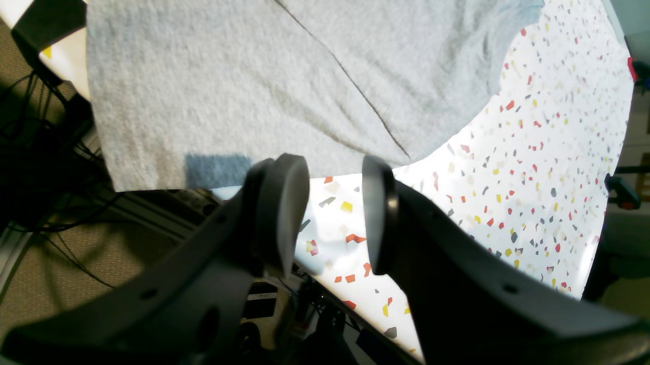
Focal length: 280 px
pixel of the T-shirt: 229,75
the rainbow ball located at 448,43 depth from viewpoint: Not in view
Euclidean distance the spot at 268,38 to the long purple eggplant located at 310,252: Not in view
